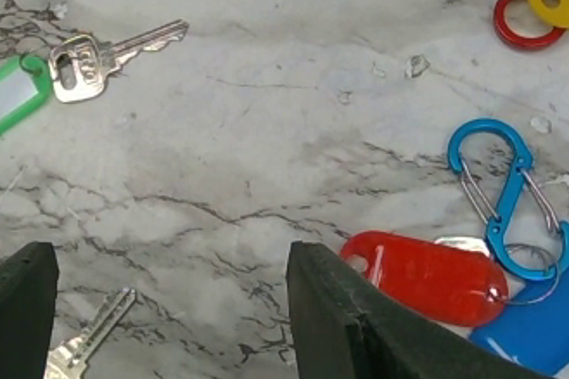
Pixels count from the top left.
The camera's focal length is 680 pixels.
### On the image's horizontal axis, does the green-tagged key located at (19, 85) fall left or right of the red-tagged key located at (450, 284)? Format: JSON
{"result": "left"}

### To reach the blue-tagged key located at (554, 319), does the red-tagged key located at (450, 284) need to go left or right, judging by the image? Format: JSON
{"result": "right"}

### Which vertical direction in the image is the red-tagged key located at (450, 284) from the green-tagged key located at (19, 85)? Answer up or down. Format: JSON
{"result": "down"}

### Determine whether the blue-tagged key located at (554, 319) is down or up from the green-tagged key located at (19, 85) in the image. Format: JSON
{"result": "down"}

